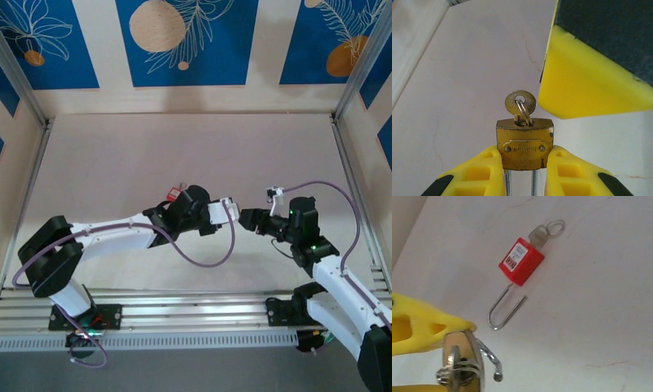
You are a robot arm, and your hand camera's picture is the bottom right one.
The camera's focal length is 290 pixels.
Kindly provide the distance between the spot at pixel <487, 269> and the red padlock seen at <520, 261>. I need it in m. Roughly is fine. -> 0.09 metres
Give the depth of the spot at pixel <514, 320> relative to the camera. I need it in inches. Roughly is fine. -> 13 inches
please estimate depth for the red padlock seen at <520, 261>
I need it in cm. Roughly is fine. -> 33 centimetres
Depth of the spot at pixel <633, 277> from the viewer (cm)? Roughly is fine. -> 25 centimetres
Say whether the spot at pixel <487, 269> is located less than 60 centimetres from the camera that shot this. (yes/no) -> yes
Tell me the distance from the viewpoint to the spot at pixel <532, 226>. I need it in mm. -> 385 millimetres
